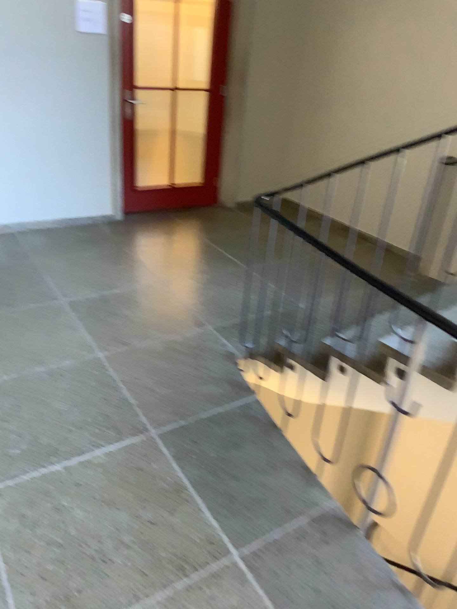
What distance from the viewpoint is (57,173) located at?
4.14m

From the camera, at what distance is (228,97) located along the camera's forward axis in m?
4.76

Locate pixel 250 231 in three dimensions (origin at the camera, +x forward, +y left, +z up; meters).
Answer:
(4.67, -0.21, 0.62)

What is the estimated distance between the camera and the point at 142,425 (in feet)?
7.44

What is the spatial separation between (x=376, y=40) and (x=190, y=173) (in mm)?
2000

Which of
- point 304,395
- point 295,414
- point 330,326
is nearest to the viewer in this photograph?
point 304,395

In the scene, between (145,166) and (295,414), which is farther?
(145,166)

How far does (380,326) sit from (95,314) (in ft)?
5.53

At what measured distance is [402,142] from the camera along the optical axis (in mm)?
4246

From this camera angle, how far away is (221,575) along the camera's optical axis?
5.45ft

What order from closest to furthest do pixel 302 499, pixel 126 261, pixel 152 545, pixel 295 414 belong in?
1. pixel 152 545
2. pixel 302 499
3. pixel 295 414
4. pixel 126 261

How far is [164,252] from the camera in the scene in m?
4.09

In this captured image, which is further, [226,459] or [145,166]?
[145,166]

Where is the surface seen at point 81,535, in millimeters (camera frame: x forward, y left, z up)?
(1745, 506, -819)

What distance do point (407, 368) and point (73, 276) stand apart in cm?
234

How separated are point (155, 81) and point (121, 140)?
23.0 inches

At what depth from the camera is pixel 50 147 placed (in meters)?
4.01

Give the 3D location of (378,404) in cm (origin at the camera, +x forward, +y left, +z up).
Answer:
(218, -65, -46)

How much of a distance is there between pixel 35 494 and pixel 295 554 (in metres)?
0.96

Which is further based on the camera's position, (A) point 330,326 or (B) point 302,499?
(A) point 330,326

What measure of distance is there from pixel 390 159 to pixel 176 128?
1.94 m

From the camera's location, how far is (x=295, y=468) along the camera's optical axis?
211 centimetres

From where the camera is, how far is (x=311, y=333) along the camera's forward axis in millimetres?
3055
